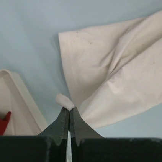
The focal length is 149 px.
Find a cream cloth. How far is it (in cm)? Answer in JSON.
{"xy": [120, 73], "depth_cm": 27.4}
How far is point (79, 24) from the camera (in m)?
0.300
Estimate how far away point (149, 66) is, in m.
0.278
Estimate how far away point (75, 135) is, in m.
0.079
